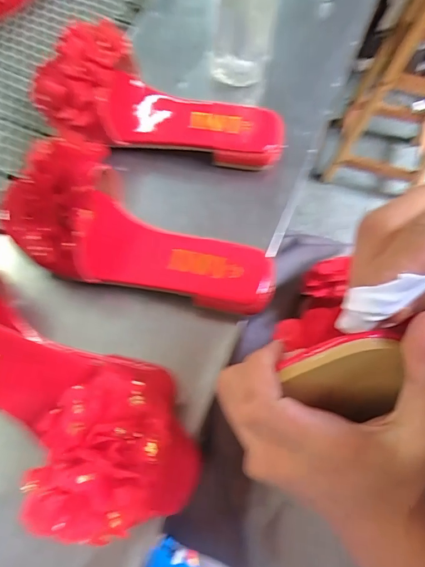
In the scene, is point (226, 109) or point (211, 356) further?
point (226, 109)

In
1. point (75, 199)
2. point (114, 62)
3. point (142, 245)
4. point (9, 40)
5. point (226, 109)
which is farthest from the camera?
point (9, 40)

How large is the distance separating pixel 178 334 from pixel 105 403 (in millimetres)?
135

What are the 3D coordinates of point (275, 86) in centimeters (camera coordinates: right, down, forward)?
(6.6, -21.0, 46.9)

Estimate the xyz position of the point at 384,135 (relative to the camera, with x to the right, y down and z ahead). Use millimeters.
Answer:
(562, -469, 1404)

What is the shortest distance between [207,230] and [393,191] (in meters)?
1.159

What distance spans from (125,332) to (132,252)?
0.075 meters

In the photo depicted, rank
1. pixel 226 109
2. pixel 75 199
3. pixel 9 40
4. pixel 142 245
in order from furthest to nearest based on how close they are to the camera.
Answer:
pixel 9 40 → pixel 226 109 → pixel 142 245 → pixel 75 199

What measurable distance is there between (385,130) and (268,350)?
1426 mm

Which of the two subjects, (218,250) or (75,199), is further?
(218,250)

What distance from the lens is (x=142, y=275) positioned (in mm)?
336

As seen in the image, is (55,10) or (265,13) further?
(55,10)

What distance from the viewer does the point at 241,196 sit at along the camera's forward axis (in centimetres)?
41.4

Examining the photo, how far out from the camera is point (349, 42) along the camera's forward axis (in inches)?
19.94

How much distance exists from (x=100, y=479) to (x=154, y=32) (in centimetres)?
48.5

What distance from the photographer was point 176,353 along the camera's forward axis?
0.347 m

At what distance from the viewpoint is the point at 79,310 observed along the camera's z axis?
13.85 inches

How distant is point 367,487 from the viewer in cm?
18.0

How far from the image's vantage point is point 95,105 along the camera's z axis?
36.7 cm

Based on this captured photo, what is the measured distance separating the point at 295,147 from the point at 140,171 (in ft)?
0.539

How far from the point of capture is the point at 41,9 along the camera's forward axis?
0.544 meters

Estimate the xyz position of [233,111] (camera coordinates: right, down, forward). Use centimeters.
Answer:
(1.9, -16.6, 41.8)

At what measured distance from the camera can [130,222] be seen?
1.149 feet
